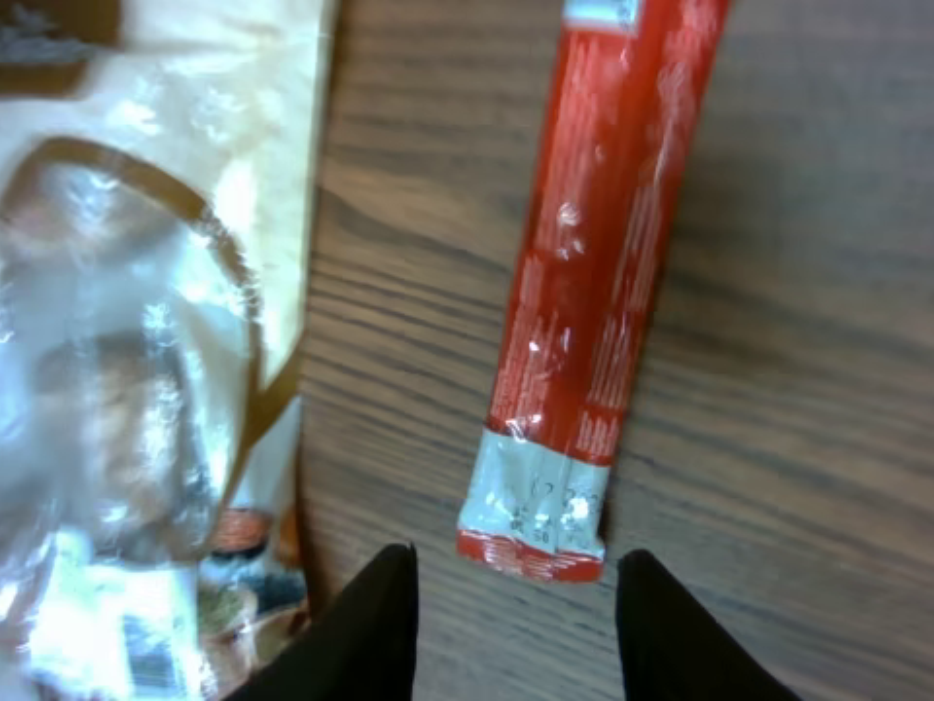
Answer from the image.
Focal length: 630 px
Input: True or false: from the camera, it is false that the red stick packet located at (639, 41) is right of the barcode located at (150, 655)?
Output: false
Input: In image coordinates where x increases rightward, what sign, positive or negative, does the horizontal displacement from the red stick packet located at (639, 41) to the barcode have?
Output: negative
